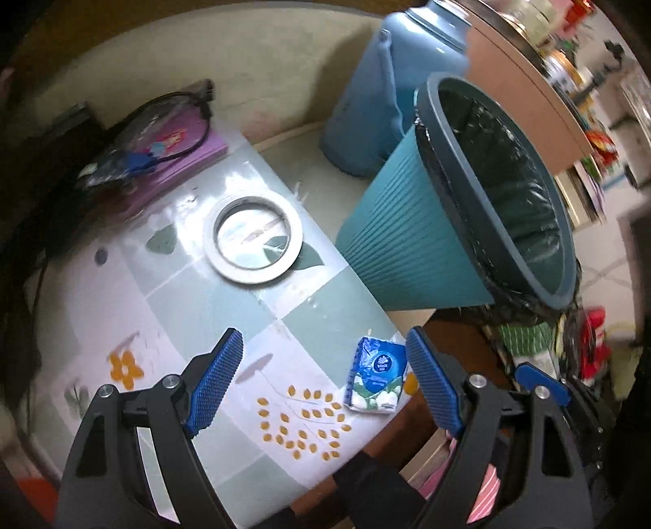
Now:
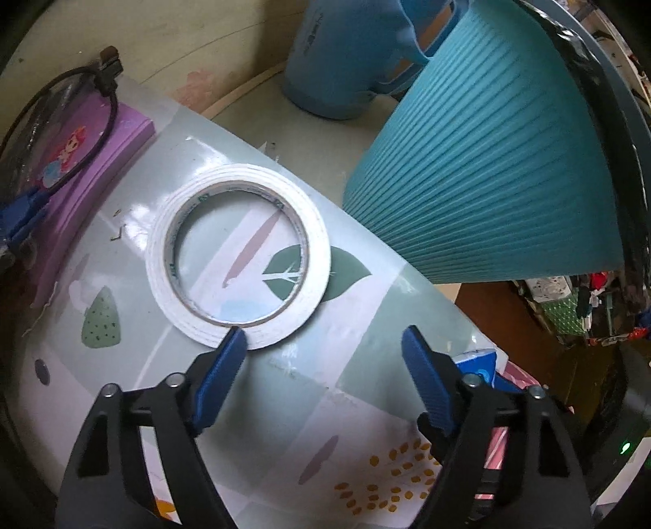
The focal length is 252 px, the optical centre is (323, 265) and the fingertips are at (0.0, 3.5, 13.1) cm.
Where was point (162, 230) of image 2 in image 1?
[218, 209]
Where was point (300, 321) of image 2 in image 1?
[273, 275]
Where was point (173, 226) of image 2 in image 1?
[225, 209]
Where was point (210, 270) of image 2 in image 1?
[236, 235]
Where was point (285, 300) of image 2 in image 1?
[270, 262]
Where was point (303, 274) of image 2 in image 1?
[284, 251]
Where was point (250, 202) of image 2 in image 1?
[268, 211]
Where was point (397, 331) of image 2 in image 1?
[331, 303]
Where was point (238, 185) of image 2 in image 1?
[265, 201]
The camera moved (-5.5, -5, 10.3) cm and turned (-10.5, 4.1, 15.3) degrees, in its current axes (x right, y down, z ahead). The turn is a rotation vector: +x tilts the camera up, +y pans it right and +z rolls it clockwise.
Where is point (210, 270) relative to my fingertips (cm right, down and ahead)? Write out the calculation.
Match in image 1: (236, 235)
Lens distortion: small
Without the rotation = (236, 235) rotated by (10.5, -4.1, -15.3) degrees = (201, 214)
Disparity in y = 214 - 270 = -56 px
Pixels from centre = 214 - 265 = -51 px
Depth = (focal length * move down - pixels from centre * move ahead) / disparity = (252 * (-5) - (-51) * 10.3) / (-56) = (-1260 - (-525.3)) / (-56) = -734.7 / (-56) = 13.1 cm
Right of the camera: about -6.4 cm
Down from the camera: about 0.3 cm
From the fingertips = (right, down, depth) - fingertips = (-6.4, 0.3, 13.1) - (0.0, 3.5, 13.1) = (-6.4, -3.2, 0.0) cm
Would the fingertips close on that exact spot? no
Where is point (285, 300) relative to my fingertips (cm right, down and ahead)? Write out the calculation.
Match in image 1: (270, 262)
Lens distortion: small
Without the rotation = (270, 262) rotated by (10.5, -4.1, -15.3) degrees = (245, 232)
Disparity in y = 232 - 300 = -68 px
Pixels from centre = 232 - 265 = -33 px
Depth = (focal length * move down - pixels from centre * move ahead) / disparity = (252 * (-5) - (-33) * 10.3) / (-68) = (-1260 - (-339.9)) / (-68) = -920.1 / (-68) = 13.5 cm
Right of the camera = (x - centre x) * depth / focal length = (285 - 323) * 13.5 / 252 = -2.0 cm
Down from the camera = (y - centre y) * depth / focal length = (300 - 265) * 13.5 / 252 = 1.9 cm
From the fingertips = (right, down, depth) - fingertips = (-2.0, 1.9, 13.5) - (0.0, 3.5, 13.1) = (-2.0, -1.6, 0.4) cm
Would the fingertips close on that exact spot? maybe
